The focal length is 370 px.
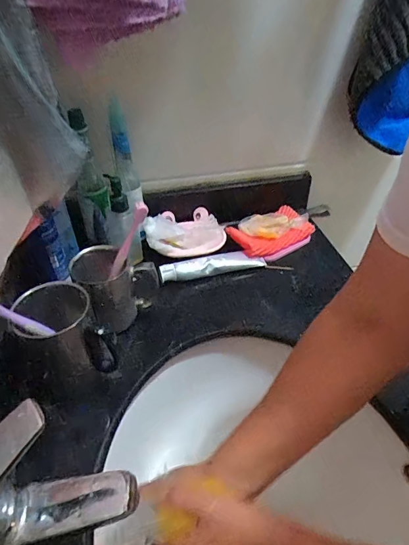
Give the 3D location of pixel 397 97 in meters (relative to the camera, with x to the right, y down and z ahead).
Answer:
(0.302, -0.275, 0.577)

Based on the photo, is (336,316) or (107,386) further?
(107,386)

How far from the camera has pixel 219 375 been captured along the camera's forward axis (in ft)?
1.912

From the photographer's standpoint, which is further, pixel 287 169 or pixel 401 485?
pixel 287 169

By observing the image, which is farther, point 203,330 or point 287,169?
point 287,169

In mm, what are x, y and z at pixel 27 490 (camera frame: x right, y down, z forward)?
(-140, 173, 291)

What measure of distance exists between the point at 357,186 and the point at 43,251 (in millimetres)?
621

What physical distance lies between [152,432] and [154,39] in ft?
1.744

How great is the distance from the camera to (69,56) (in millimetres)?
355

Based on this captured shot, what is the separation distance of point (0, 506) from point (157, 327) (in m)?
0.286

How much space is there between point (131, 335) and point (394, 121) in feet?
1.782

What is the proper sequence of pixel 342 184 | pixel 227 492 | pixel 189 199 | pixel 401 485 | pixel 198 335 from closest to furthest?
pixel 227 492 < pixel 401 485 < pixel 198 335 < pixel 189 199 < pixel 342 184

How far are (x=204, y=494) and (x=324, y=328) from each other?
0.195m

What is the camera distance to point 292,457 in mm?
356

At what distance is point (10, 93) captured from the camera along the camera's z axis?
0.379m

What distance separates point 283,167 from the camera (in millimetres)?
705

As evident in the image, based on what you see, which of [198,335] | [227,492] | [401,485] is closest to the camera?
[227,492]

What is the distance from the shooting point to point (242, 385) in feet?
1.938

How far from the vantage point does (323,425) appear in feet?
1.163

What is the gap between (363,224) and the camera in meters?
0.821

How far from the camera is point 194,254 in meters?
0.640

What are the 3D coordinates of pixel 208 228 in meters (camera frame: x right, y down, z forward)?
(0.007, -0.080, 0.666)

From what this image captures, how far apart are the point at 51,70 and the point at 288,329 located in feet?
1.431
